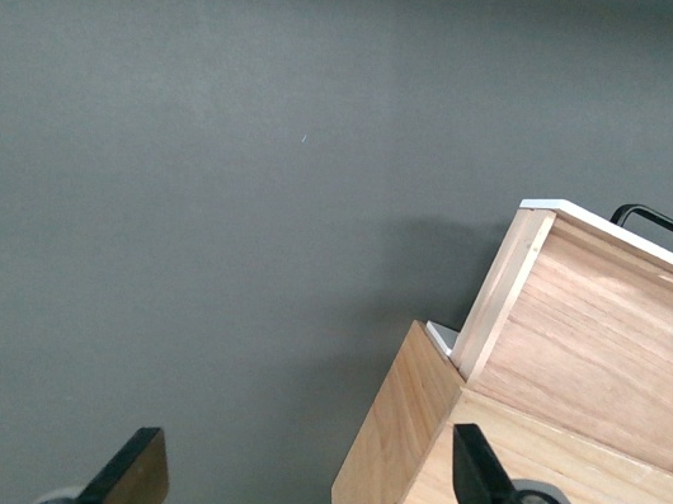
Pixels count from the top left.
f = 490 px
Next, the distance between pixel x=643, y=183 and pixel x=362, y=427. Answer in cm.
46.0 centimeters.
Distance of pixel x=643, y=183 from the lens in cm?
59.2 centimeters.
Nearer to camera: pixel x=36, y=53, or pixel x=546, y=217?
Pixel x=546, y=217.
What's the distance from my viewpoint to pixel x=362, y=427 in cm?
62.5 centimeters.
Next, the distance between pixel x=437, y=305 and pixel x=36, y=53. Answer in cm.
53.8 centimeters.
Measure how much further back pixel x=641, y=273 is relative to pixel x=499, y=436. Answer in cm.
6.5 centimeters.
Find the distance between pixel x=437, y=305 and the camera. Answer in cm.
60.9 centimeters.
